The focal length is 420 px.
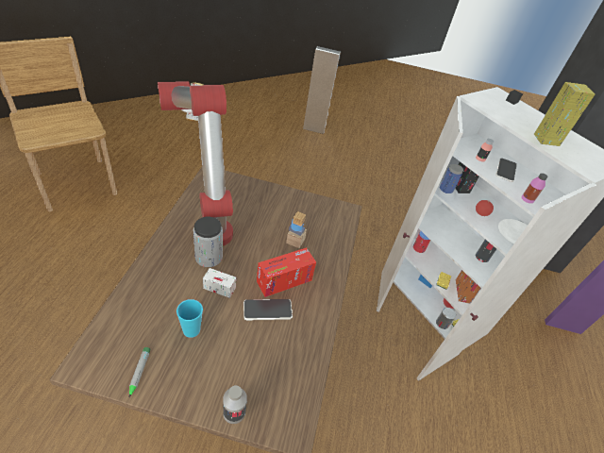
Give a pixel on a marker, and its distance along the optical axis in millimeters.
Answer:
[139,370], 1066 millimeters

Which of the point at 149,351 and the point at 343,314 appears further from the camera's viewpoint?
the point at 343,314

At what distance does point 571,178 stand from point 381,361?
47.25 inches

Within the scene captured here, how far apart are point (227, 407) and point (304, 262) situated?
483 mm

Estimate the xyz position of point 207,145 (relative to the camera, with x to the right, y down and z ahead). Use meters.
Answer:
(-0.281, -0.239, 1.236)

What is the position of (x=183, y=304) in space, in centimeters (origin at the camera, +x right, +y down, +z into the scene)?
(-32.2, 21.2, 113.3)

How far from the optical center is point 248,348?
116.9 centimetres

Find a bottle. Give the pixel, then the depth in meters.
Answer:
(234, 405), 0.961 meters

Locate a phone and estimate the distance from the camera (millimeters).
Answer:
[267,310], 1257 millimeters

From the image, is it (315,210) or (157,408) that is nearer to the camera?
(157,408)

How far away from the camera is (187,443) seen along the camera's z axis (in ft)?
5.704

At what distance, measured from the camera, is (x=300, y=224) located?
1.395 metres

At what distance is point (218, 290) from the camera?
1269 millimetres

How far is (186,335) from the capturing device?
1.164 meters

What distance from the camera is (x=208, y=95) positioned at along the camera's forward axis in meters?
1.171

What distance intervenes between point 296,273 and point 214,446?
964 millimetres

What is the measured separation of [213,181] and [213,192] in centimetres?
3.4

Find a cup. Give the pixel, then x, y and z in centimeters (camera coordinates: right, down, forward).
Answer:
[190, 312], at (-31.3, 24.2, 116.8)

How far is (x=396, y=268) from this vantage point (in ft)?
6.790

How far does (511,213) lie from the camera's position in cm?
197.7

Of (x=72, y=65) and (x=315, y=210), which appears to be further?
(x=72, y=65)
